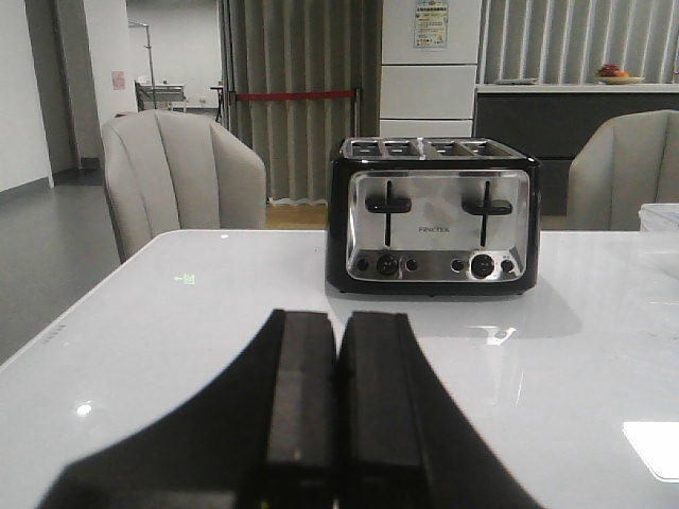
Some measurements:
Of the spot at (276, 436) and the spot at (155, 145), the camera is farther from the spot at (155, 145).
The distance from the spot at (155, 145) to the spot at (195, 153) is 0.110 m.
The spot at (215, 153) and the spot at (632, 310) are 1.206 m apart.
Comparing the spot at (215, 153) with the spot at (632, 310), the object at greater depth is the spot at (215, 153).
Comparing how far the spot at (260, 320) and the spot at (613, 369) are from the camera, the farther is the spot at (260, 320).
Judging by eye, the spot at (195, 153) is 1.514 m from the camera.
